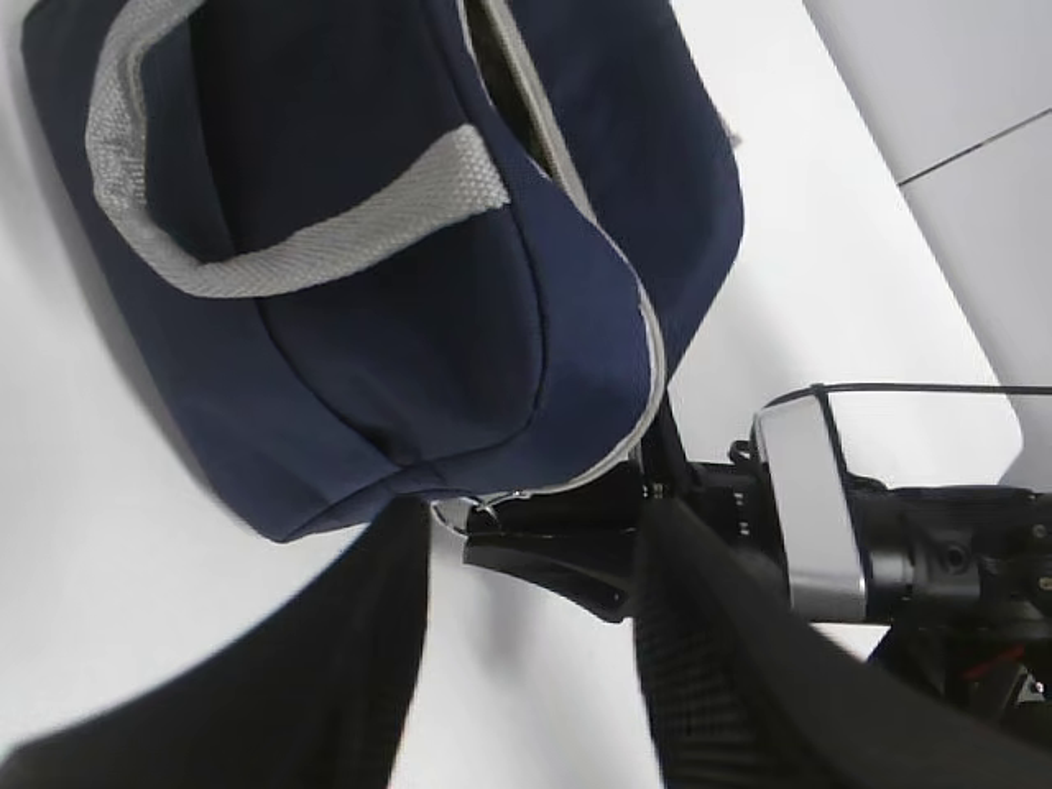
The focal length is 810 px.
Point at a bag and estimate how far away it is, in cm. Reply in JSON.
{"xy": [367, 214], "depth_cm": 20.6}
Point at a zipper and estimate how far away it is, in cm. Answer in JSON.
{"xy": [556, 160], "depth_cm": 26.7}
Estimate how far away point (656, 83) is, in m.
0.257
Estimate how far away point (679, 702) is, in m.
0.097
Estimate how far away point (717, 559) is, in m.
0.098
